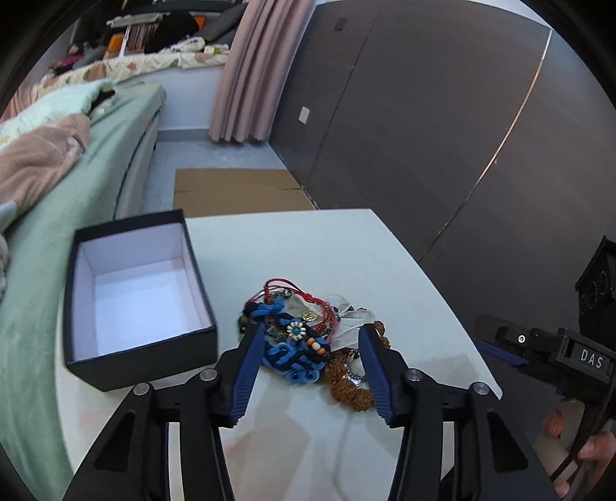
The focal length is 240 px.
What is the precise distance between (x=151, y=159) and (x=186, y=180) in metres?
0.385

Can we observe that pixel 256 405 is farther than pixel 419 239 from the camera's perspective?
No

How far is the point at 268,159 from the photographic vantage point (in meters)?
1.415

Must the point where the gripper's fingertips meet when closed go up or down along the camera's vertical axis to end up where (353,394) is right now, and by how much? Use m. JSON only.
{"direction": "down", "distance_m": 0.060}

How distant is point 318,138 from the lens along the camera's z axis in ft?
3.478

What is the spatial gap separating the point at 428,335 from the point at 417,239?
0.521 metres

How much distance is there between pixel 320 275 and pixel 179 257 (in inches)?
5.85

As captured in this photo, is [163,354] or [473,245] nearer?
[163,354]

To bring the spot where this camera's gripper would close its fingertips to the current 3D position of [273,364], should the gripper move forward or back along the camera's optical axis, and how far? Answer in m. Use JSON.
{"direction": "forward", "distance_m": 0.031}

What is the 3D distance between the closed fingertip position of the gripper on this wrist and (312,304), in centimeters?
5.9

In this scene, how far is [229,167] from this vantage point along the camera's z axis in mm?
1206

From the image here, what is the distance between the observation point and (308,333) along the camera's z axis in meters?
0.165

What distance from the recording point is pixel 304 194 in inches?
48.51

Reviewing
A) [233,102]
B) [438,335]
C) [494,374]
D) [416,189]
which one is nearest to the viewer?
[438,335]

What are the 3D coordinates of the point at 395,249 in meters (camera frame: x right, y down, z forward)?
(0.126, -0.027, 0.332)

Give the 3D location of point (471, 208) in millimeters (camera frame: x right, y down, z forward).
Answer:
(436, -160, 514)

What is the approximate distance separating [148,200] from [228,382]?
109.4cm

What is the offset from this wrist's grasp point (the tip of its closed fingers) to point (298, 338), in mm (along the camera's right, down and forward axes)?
(-8, 16, 34)

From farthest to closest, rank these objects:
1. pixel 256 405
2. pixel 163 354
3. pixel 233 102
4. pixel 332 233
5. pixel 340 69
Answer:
pixel 233 102
pixel 340 69
pixel 332 233
pixel 256 405
pixel 163 354

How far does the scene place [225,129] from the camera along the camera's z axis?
4.184ft

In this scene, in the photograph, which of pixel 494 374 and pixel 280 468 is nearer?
pixel 280 468

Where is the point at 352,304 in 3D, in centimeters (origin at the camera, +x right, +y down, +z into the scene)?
(4.5, 3.8, 24.3)

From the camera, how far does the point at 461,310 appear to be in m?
0.574

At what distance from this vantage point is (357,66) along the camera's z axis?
734 millimetres

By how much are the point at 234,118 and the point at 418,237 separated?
1301 mm

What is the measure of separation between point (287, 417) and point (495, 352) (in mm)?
193

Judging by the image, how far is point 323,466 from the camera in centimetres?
12.8
